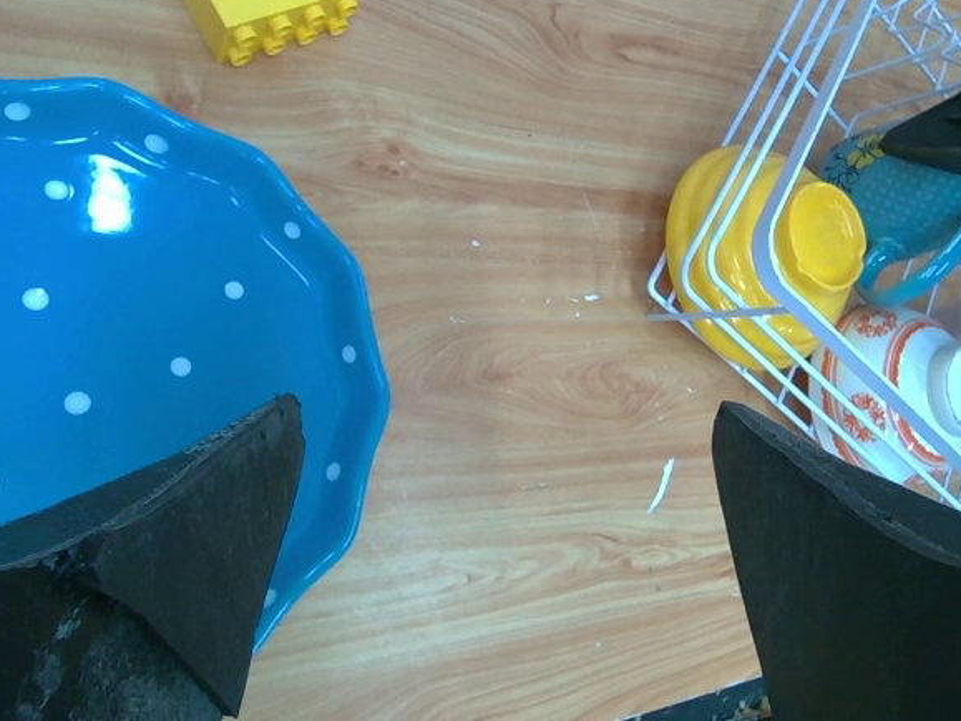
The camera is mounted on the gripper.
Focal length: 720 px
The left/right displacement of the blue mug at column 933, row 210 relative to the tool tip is 23 centimeters to the right.
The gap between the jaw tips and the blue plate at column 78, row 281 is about 16 centimeters.
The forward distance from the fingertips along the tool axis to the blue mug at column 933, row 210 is 21 centimeters.
